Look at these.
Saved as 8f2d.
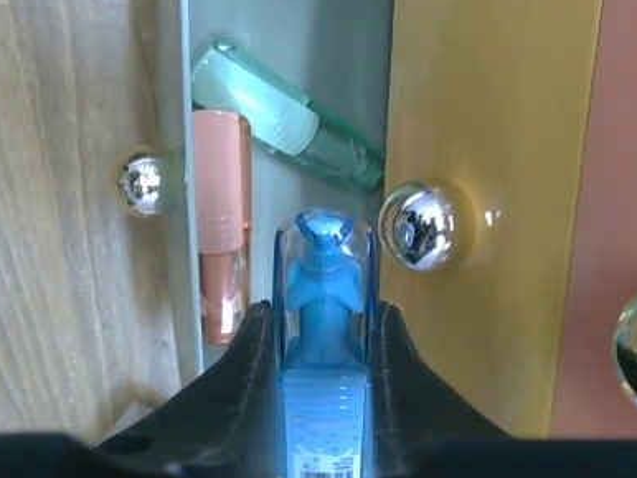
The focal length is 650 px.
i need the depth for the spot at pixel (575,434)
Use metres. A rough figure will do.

Maybe 0.12 meters.

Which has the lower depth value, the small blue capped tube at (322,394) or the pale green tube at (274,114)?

The small blue capped tube is nearer.

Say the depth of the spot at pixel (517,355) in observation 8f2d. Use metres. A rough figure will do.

Roughly 0.14 meters from the viewpoint.

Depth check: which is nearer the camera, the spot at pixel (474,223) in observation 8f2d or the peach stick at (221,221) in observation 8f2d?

The spot at pixel (474,223) in observation 8f2d sits closer.

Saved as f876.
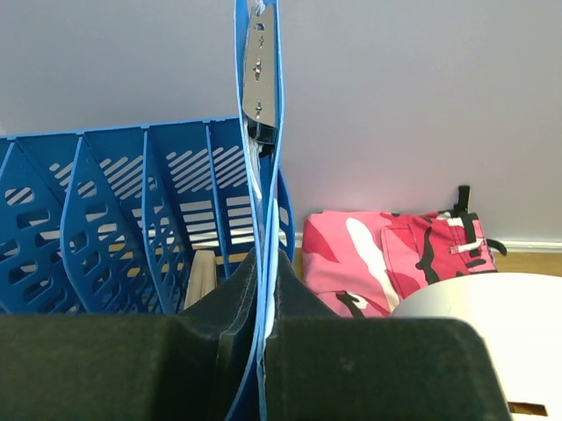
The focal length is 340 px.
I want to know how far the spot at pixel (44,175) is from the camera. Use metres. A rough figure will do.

I'd say 0.30 meters.

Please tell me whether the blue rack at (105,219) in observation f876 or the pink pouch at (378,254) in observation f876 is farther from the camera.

Looks like the pink pouch.

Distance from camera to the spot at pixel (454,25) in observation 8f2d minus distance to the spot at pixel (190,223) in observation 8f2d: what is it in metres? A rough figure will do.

Looks like -0.03 meters.

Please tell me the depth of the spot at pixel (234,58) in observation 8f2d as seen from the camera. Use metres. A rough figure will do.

Looks like 0.22 meters.

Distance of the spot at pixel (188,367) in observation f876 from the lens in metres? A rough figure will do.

Depth: 0.04 meters.

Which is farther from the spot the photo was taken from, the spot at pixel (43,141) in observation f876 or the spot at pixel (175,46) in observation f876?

The spot at pixel (175,46) in observation f876, I'd say.

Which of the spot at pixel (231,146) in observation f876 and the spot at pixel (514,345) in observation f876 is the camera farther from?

Looks like the spot at pixel (231,146) in observation f876.

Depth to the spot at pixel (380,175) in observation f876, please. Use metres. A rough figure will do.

0.50 meters.

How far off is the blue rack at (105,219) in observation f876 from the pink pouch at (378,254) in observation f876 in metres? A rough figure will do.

About 0.38 meters apart.

